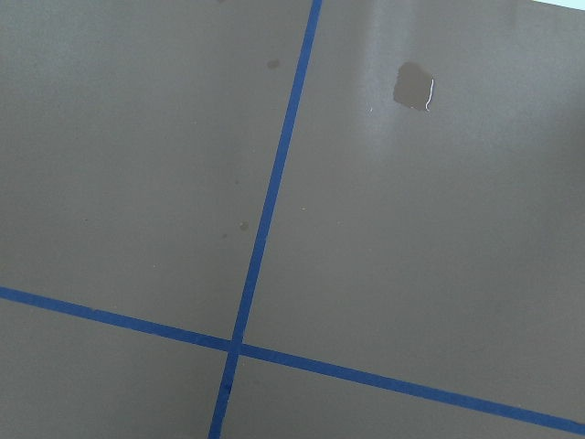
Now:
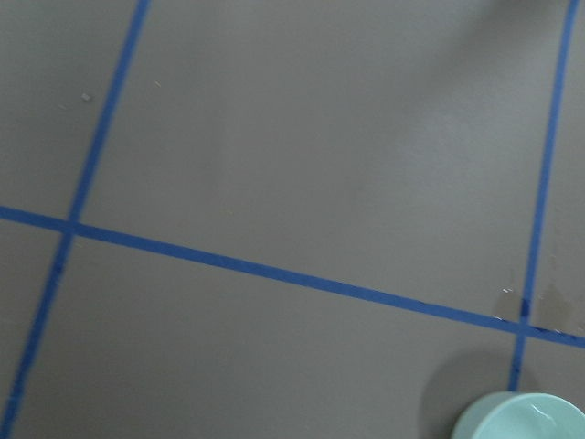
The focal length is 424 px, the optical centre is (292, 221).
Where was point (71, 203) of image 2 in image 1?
[235, 325]
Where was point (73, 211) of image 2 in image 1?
[237, 332]
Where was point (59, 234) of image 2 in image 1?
[225, 354]
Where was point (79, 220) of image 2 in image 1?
[243, 341]
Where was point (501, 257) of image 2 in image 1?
out of view
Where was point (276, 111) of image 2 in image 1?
[415, 227]
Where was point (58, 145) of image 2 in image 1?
[221, 272]
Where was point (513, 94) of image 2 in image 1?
out of view
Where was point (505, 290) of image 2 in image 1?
out of view
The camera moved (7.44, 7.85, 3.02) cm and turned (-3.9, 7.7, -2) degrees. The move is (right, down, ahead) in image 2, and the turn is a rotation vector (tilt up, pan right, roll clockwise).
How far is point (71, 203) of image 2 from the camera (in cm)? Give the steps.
Match in image 1: (235, 325)
Lens distortion: small
Corrected for the turn = (235, 325) rotated by (3.9, -7.7, 2) degrees = (174, 294)
Disparity in x = 174 - 71 = 103 px
Pixels from centre = 174 - 292 = -118 px
Depth = (focal length · move right - pixels from centre · move ahead) / disparity = (424 · 7.44 - (-118) · 3.02) / 103 = (3154.56 - (-356.36)) / 103 = 3510.92 / 103 = 34.1 cm
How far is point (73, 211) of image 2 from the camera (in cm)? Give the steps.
Match in image 1: (237, 332)
Lens distortion: small
Corrected for the turn = (237, 332) rotated by (3.9, -7.7, 2) degrees = (176, 301)
Disparity in x = 176 - 73 = 103 px
Pixels from centre = 176 - 292 = -116 px
Depth = (focal length · move right - pixels from centre · move ahead) / disparity = (424 · 7.44 - (-116) · 3.02) / 103 = (3154.56 - (-350.32)) / 103 = 3504.88 / 103 = 34.0 cm
